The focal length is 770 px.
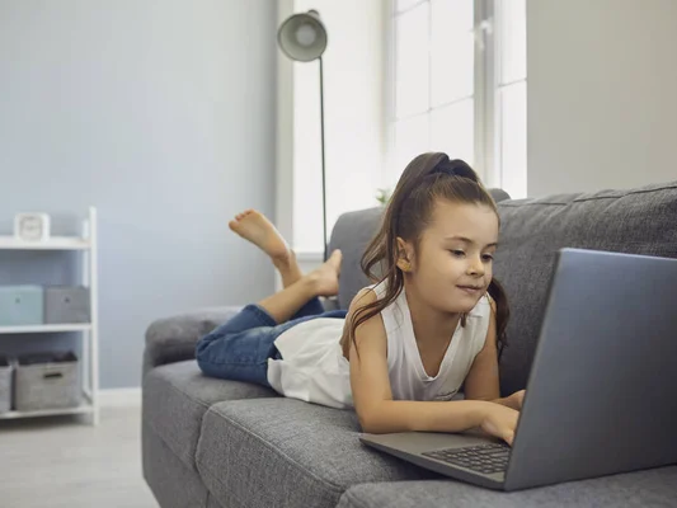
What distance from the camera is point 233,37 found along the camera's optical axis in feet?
13.3

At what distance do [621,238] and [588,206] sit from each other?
13cm

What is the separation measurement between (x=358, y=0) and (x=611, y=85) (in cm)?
205

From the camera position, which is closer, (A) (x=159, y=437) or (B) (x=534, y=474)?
(B) (x=534, y=474)

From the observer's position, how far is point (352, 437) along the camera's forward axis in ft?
4.01

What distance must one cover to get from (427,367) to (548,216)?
16.1 inches

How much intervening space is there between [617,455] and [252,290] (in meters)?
3.23

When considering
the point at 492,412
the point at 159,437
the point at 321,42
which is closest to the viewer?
the point at 492,412

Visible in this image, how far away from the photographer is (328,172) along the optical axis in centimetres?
385

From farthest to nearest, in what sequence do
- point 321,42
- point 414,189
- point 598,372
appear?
1. point 321,42
2. point 414,189
3. point 598,372

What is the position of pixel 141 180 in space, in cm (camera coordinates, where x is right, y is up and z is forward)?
(-98, 36, 383)

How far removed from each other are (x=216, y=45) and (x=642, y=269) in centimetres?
347

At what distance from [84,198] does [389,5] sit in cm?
177

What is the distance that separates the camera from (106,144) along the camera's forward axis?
3.76 meters

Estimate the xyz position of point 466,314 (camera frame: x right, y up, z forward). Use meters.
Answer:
(0.23, -0.11, 1.41)

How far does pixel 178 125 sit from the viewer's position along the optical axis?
12.8ft

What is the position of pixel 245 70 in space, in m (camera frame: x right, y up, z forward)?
(-0.49, 0.97, 4.07)

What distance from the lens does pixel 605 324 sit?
0.84m

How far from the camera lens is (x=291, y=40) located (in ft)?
10.4

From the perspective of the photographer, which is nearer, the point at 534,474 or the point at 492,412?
the point at 534,474

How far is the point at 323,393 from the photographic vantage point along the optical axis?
1.56m

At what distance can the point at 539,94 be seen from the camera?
234 cm
